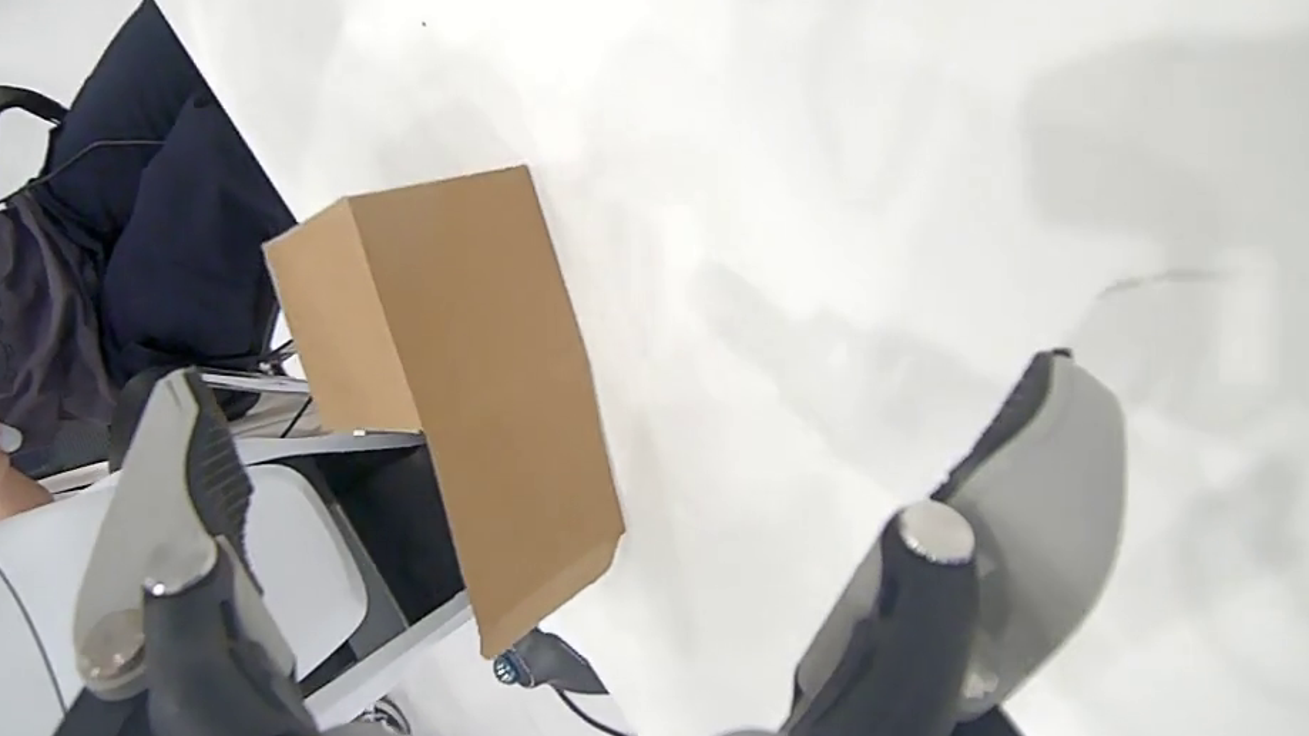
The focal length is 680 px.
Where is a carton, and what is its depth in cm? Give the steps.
Location: (465, 377)
Opposite edges: (389, 191), (530, 628)
Apparent span = √((530 − 389)² + (628 − 191)²) = 459 px
Actual span ≈ 17.0 cm
Distance from the camera = focal length × actual span ÷ apparent span = 680 × 17.0 ÷ 459 = 25.2 cm
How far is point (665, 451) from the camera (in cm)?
26.7
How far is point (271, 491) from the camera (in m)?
0.47
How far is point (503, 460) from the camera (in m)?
0.25
